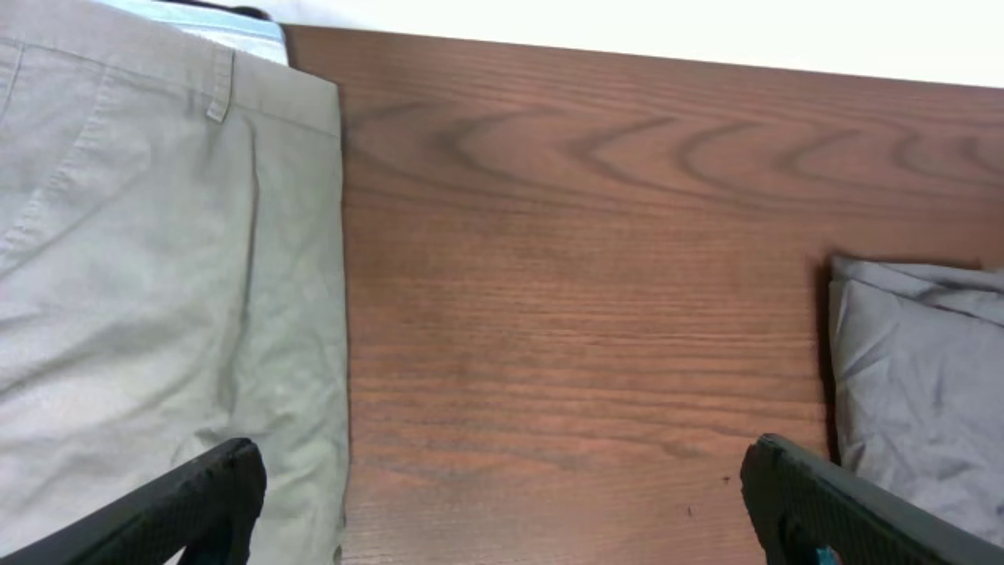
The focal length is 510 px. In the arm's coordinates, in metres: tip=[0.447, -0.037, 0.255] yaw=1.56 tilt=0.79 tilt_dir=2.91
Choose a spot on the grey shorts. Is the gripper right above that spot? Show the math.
Grey shorts: at (173, 287)
Spot straight below the gripper: (419, 449)
Offset right in the picture ≈ -0.151 m
Offset up in the picture ≈ 0.089 m
Picture right, in the arm's axes = (cos(yaw), sin(yaw)) = (cos(1.56), sin(1.56)) = (0.011, 1.000)
Picture up, in the arm's axes = (-sin(yaw), cos(yaw)) = (-1.000, 0.011)
Move = offset right × picture right + offset up × picture up = -0.151 × (0.011, 1.000) + 0.089 × (-1.000, 0.011) = (-0.091, -0.150) m
Target = tip + move = (0.447, -0.037) + (-0.091, -0.150) = (0.356, -0.187) m
Length of the move = √((-0.091)² + (-0.150)²) = 0.175 m
Lined up (within 0.02 m)? 0.175 ≥ 0.02, so no
